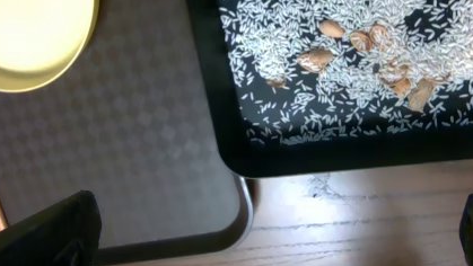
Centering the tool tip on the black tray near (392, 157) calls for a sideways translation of 8.6 cm to the right.
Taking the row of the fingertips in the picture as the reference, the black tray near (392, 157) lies above it.
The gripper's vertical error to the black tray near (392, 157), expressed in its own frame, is 8.7 cm down.
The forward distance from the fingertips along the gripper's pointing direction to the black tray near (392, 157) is 15.6 cm.
